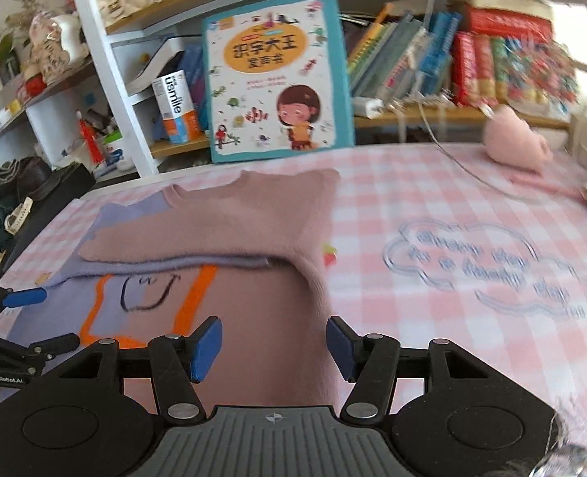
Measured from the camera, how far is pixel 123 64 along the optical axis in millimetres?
496

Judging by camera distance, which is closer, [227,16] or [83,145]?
[227,16]

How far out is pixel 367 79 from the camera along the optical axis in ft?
1.572

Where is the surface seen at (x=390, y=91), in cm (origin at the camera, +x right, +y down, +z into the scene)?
(17.8, -26.5, 48.5)

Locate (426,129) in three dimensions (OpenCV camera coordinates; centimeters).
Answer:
(22.2, -18.2, 45.0)

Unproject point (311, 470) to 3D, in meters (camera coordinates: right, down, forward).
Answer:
(0.004, 0.038, 0.039)

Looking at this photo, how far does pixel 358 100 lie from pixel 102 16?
0.514 m

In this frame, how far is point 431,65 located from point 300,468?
0.590 meters

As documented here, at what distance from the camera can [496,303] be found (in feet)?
0.630

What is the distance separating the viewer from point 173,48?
0.459 m

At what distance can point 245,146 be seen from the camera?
1.614ft

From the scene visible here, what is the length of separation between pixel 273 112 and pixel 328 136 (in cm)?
9.8

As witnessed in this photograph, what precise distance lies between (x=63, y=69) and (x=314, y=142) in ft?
1.822

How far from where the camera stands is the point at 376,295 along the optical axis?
22.6 centimetres

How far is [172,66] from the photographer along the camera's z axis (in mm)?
501

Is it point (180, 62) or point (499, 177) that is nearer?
point (499, 177)

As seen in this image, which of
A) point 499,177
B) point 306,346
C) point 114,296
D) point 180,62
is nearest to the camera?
point 306,346

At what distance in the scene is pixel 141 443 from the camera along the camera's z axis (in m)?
0.041

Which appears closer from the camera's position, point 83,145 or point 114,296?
point 114,296

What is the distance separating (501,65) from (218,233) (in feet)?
2.025

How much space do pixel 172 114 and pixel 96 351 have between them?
21.34 inches

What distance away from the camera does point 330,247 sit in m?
0.283

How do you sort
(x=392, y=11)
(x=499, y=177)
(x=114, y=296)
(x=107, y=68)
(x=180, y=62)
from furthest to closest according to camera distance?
(x=180, y=62), (x=107, y=68), (x=392, y=11), (x=499, y=177), (x=114, y=296)
